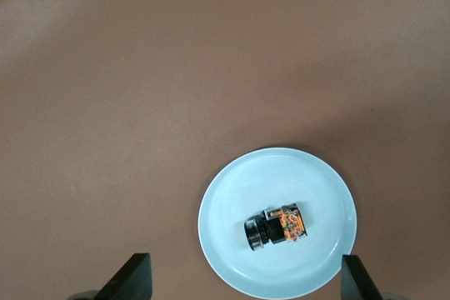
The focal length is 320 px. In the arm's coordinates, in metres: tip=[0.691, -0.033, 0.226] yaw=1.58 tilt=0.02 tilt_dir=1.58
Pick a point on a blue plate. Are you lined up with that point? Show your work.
Blue plate: pixel (238, 197)
Where the gripper would land: (255, 186)
Error right in the image ≈ -0.020 m
Error up in the image ≈ -0.013 m
Image right, in the arm's axes = (cos(yaw), sin(yaw)) = (cos(1.58), sin(1.58)) = (-0.009, 1.000)
Image up, in the arm's axes = (-sin(yaw), cos(yaw)) = (-1.000, -0.009)
Move = error right · image right + error up · image up = -0.020 · (-0.009, 1.000) + (-0.013) · (-1.000, -0.009) = (0.013, -0.020) m
Target = tip + move = (0.691, -0.033) + (0.013, -0.020) = (0.704, -0.053) m
Length of the move = √(0.013² + (-0.020)²) = 0.024 m
Lined up (within 0.02 m)? 0.024 ≥ 0.02, so no
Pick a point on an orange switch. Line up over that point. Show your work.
Orange switch: pixel (277, 227)
Where the gripper would land: (255, 186)
Error right in the image ≈ 0.025 m
Error up in the image ≈ -0.042 m
Image right, in the arm's axes = (cos(yaw), sin(yaw)) = (cos(1.58), sin(1.58)) = (-0.009, 1.000)
Image up, in the arm's axes = (-sin(yaw), cos(yaw)) = (-1.000, -0.009)
Move = error right · image right + error up · image up = 0.025 · (-0.009, 1.000) + (-0.042) · (-1.000, -0.009) = (0.042, 0.025) m
Target = tip + move = (0.691, -0.033) + (0.042, 0.025) = (0.733, -0.008) m
Length of the move = √(0.042² + 0.025²) = 0.049 m
Lined up to begin with (within 0.02 m)? 0.049 ≥ 0.02, so no
